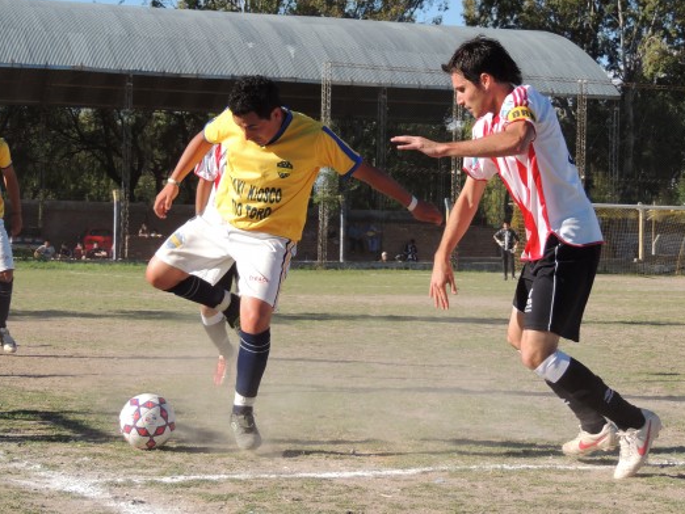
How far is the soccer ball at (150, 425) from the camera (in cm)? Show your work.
Edge pixels: (146, 393), (146, 450)
True size ≈ 29.1 cm
Size in the image = 450 - 393 = 57 px
Focal length ≈ 1250 px
Distance = focal length · true size / size in the image = 1250 · 29.1 / 57 = 638.2 cm
